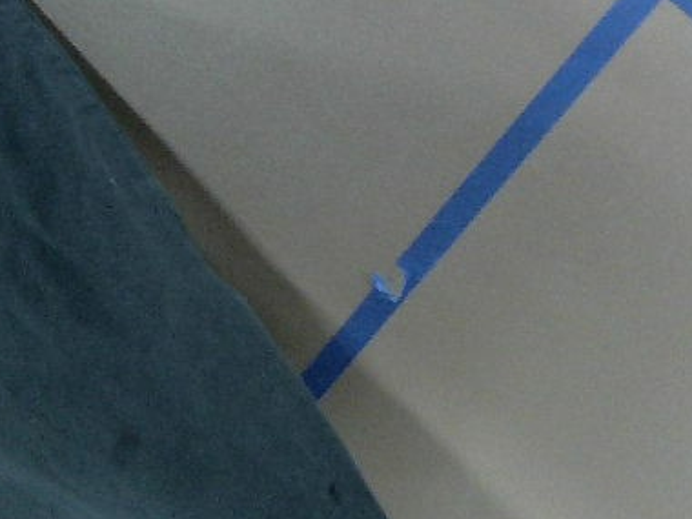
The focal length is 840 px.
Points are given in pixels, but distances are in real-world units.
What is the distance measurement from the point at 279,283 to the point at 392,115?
6.6 cm

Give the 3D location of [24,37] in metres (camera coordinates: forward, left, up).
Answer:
(0.278, 0.105, 0.073)

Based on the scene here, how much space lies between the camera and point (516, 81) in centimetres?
25.5

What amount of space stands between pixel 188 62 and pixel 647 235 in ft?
0.511

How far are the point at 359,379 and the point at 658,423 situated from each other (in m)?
0.094

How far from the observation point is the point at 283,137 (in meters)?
0.272

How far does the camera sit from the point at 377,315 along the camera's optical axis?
0.892 ft

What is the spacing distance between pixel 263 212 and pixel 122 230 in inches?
1.75

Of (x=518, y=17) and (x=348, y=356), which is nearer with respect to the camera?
(x=518, y=17)

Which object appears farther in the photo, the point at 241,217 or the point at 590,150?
the point at 241,217

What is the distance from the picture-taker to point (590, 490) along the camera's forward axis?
0.265 meters

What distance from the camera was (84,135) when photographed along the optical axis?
27.3 centimetres

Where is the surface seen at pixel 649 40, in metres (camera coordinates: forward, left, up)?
(0.246, -0.090, 0.065)

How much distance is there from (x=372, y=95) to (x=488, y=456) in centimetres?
12.1

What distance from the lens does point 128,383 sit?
10.41 inches

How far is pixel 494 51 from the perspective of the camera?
0.837 feet

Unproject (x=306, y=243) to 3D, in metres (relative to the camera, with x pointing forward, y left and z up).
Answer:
(0.274, 0.013, 0.005)

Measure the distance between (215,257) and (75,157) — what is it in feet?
0.180

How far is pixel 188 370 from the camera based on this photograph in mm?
260

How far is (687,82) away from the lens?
245mm

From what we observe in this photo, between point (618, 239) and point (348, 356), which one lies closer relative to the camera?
point (618, 239)
